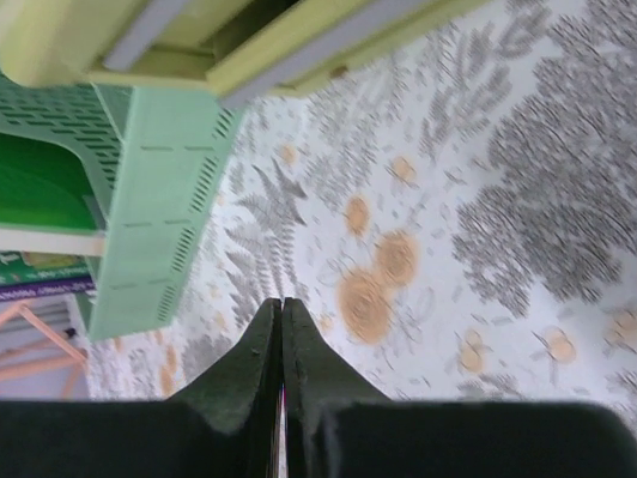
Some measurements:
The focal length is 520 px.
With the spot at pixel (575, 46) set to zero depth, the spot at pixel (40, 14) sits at -28 mm.
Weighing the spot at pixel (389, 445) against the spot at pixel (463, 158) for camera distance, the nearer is the spot at pixel (389, 445).
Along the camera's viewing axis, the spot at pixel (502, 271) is 245 mm out.
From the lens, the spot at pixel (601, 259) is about 211 mm away.
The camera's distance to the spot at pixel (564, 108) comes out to 216 mm.
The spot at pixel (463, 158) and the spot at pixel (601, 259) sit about 77 mm from each other.
